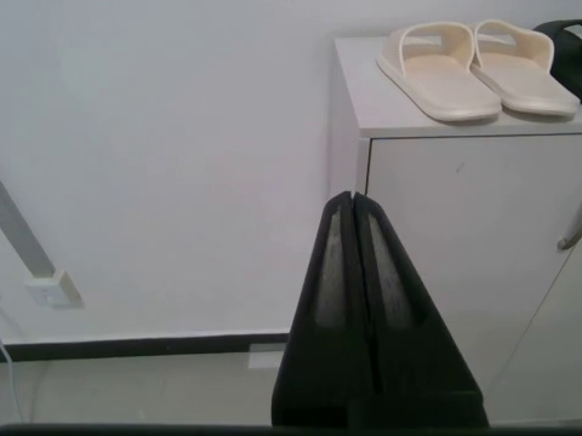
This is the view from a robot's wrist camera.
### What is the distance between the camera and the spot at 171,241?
It's roughly 68.5 centimeters from the lens.

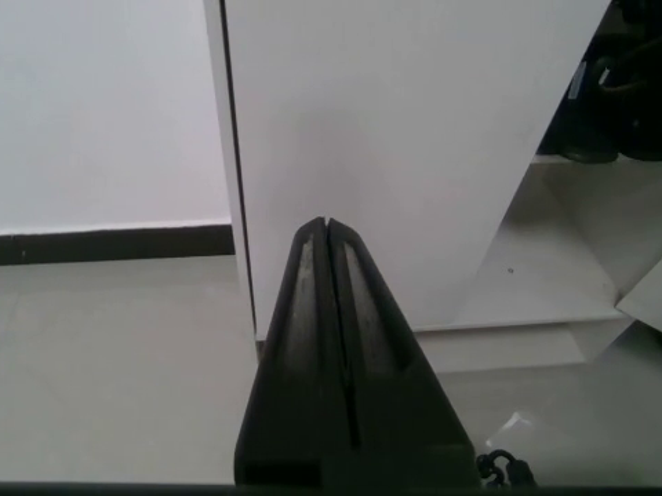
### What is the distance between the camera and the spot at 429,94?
It's roughly 28.5 centimeters from the lens.

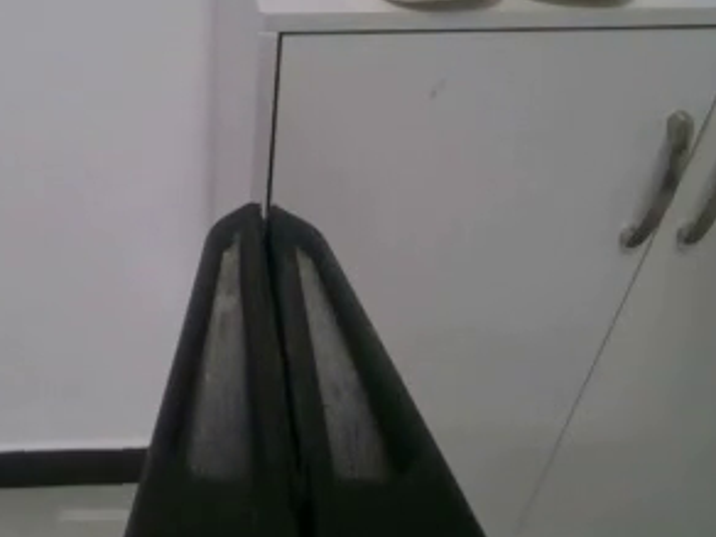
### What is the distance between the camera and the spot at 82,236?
It's roughly 67.9 centimeters from the lens.

